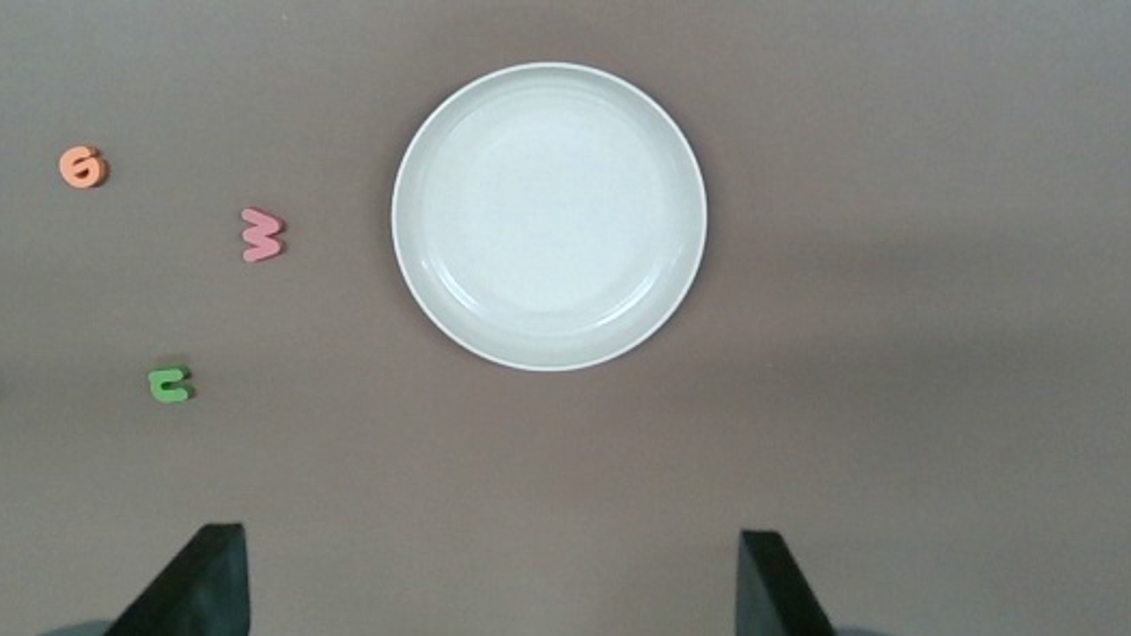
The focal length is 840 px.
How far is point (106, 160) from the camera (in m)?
0.541
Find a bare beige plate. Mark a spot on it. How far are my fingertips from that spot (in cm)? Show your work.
Where the fingertips would meet: at (499, 548), depth: about 16.4 cm
Bare beige plate: at (550, 216), depth: about 54.7 cm
Ahead = object depth - fingertip depth = 54.7 - 16.4 = 38.3 cm
Right of the fingertips: about 0.8 cm
Down from the fingertips: about -7.8 cm
Distance = sqrt(ahead^2 + right^2 + down^2) = sqrt(38.3^2 + 0.8^2 + (-7.8)^2) = 39.1 cm
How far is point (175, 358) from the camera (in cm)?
57.2
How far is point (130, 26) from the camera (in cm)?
52.3
